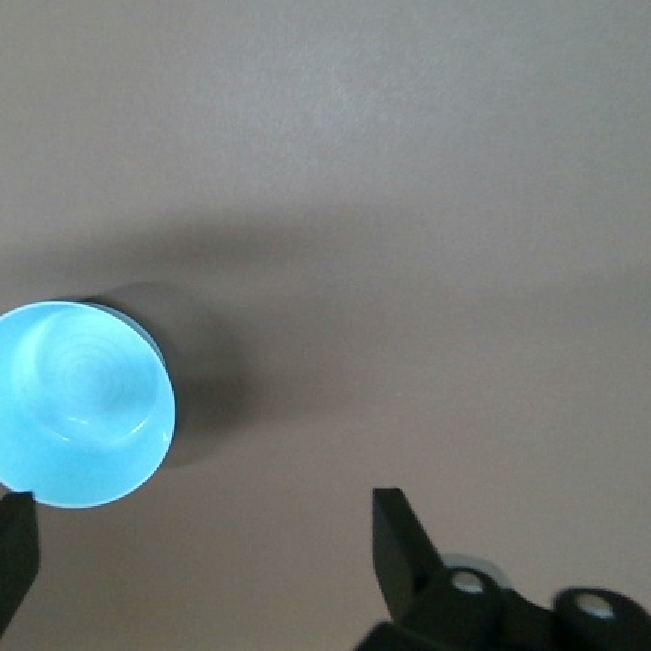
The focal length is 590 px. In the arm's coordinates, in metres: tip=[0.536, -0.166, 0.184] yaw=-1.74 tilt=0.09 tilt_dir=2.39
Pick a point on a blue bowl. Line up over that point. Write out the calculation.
Blue bowl: at (64, 390)
Going straight down, the gripper lands at: (239, 327)
Gap right in the picture ≈ -0.110 m
Gap up in the picture ≈ -0.040 m
Picture right, in the arm's axes = (cos(yaw), sin(yaw)) = (cos(-1.74), sin(-1.74)) = (-0.168, -0.986)
Picture up, in the arm's axes = (-sin(yaw), cos(yaw)) = (0.986, -0.168)
Move = gap right × picture right + gap up × picture up = -0.110 × (-0.168, -0.986) + (-0.040) × (0.986, -0.168) = (-0.021, 0.115) m
Goal = tip + move = (0.536, -0.166) + (-0.021, 0.115) = (0.515, -0.051) m
Length of the move = √((-0.021)² + 0.115²) = 0.117 m
Lined up before moving (within 0.02 m)? 0.117 ≥ 0.02, so no
